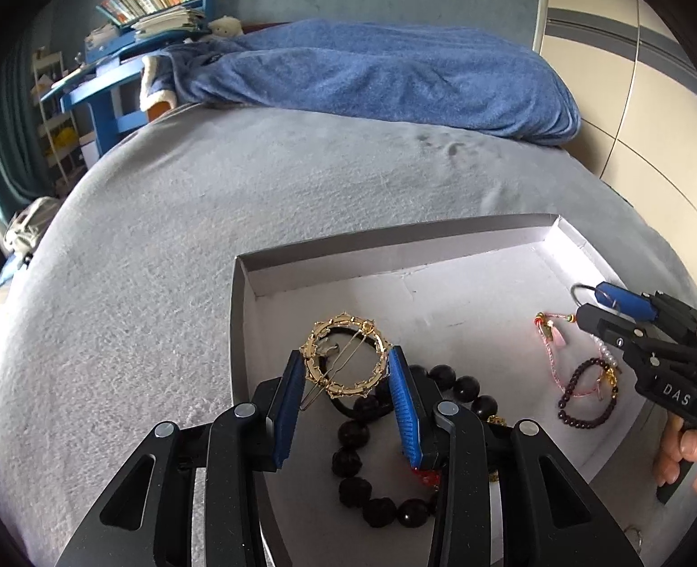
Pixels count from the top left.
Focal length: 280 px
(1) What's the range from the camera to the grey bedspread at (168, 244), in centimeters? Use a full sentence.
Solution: The distance between the camera and the grey bedspread at (168, 244) comes out to 20.5 centimeters.
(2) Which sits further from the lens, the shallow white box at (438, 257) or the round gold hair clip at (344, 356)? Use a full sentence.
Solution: When the round gold hair clip at (344, 356) and the shallow white box at (438, 257) are compared by camera distance, the farther is the shallow white box.
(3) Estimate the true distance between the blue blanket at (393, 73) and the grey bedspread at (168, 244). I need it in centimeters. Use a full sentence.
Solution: Taking depth into account, the blue blanket at (393, 73) and the grey bedspread at (168, 244) are 70.6 centimeters apart.
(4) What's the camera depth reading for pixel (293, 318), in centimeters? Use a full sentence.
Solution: The camera sees pixel (293, 318) at a depth of 16.2 centimeters.
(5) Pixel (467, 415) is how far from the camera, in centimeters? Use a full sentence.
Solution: In camera coordinates, pixel (467, 415) has a depth of 6.9 centimeters.
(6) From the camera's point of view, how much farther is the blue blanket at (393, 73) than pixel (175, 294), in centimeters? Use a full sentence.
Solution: How much farther the blue blanket at (393, 73) is than pixel (175, 294) from the camera: 41.3 centimeters.
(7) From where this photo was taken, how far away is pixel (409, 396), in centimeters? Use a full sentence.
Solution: Measured from the camera, pixel (409, 396) is 8.3 centimeters away.
